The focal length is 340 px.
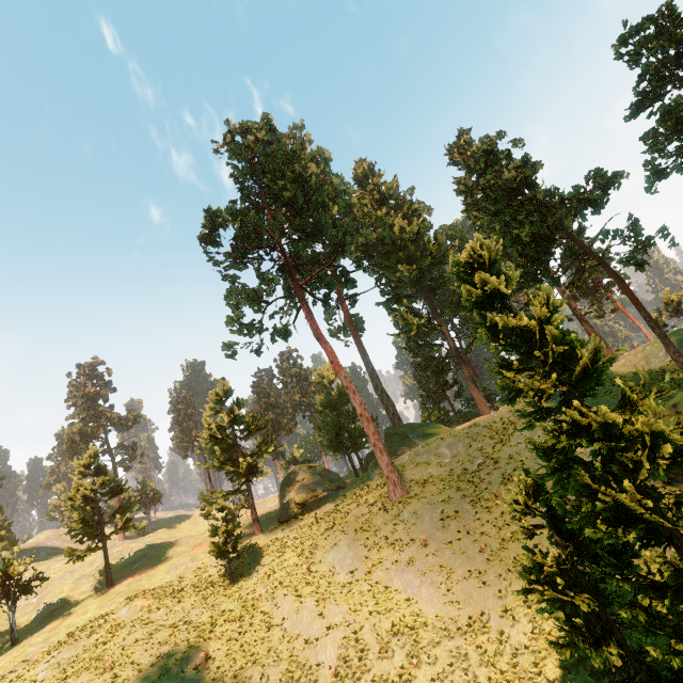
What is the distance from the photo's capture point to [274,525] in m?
36.0

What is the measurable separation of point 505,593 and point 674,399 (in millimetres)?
14502

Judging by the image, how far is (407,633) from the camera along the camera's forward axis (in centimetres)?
1780

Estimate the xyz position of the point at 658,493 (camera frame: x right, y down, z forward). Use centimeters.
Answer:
(885, 424, 952)

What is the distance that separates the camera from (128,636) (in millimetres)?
23312

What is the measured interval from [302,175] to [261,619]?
37.3m

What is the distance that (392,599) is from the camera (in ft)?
66.7

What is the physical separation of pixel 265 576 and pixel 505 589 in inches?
684

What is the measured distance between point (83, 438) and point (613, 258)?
308 feet

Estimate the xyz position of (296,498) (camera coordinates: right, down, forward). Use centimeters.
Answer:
(-462, 1603, 3478)

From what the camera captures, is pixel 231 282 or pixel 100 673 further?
pixel 231 282

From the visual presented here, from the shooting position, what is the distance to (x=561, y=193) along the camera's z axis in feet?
76.0

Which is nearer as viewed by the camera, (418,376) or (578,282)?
(578,282)

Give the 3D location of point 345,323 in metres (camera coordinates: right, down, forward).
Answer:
(0.68, -3.20, 62.03)

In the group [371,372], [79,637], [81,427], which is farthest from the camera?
[81,427]

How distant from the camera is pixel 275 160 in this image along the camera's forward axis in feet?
124

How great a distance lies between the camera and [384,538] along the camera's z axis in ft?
81.9

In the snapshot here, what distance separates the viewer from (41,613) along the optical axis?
3419cm

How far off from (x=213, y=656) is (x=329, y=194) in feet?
172

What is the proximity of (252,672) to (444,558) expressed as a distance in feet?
40.6

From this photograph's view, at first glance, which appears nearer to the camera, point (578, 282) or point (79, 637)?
point (79, 637)

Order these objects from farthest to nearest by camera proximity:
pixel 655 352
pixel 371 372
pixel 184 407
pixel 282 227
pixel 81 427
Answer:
pixel 184 407
pixel 81 427
pixel 371 372
pixel 282 227
pixel 655 352

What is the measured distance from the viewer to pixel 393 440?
4484 centimetres
